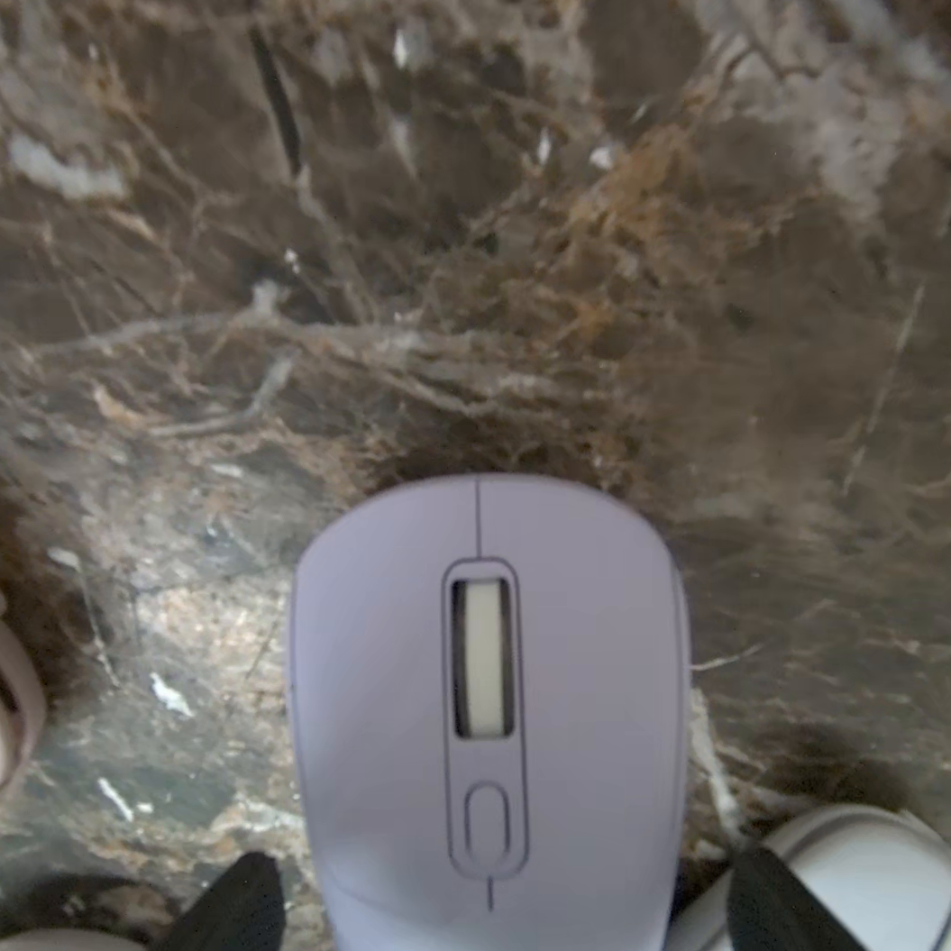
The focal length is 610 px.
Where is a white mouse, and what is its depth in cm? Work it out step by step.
Location: (488, 628)
Opposite edges: (299, 776), (684, 776)
Apparent size = 684 − 299 = 385 px
Real size ≈ 5.4 cm
Distance = focal length × real size ÷ apparent size = 610 × 5.4 ÷ 385 = 8.6 cm
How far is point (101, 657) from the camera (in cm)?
11.0
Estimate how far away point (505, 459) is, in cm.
9.8
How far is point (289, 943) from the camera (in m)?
0.133
